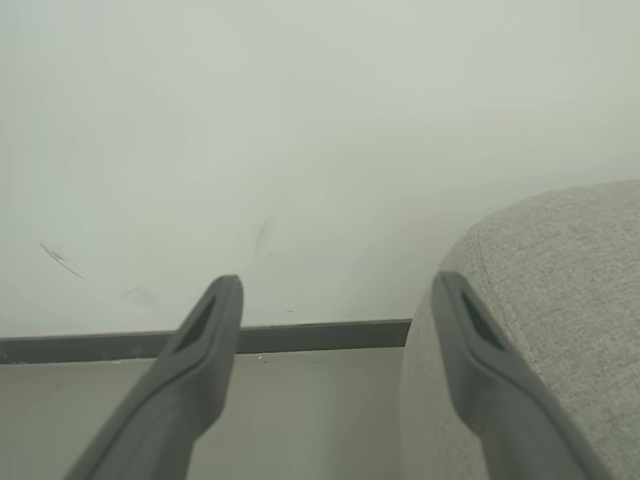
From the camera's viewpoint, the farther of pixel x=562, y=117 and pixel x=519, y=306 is pixel x=562, y=117.
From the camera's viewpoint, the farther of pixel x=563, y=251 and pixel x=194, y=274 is pixel x=194, y=274.
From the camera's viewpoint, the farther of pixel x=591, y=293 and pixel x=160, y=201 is pixel x=160, y=201.
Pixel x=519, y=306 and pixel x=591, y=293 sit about 3 cm from each other.
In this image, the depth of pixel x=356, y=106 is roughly 50 cm.
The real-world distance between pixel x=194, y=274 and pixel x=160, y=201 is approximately 10 cm.
